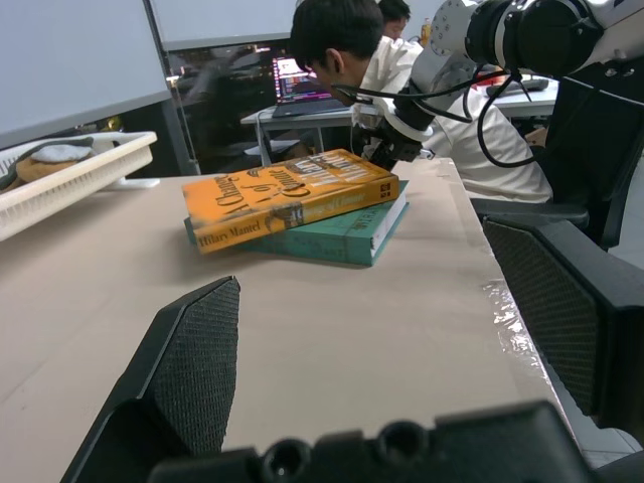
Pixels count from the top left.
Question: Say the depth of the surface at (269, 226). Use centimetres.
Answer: 41.0

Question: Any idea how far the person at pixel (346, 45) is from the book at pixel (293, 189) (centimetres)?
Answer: 54.5

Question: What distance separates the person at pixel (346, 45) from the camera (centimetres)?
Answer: 84.6

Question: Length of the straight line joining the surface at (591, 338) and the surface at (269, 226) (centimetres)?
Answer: 36.1

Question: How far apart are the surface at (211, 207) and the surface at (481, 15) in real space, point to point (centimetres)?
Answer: 32.1

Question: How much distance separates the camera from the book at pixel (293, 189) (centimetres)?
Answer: 44.9

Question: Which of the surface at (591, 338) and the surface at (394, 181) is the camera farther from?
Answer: surface at (394, 181)

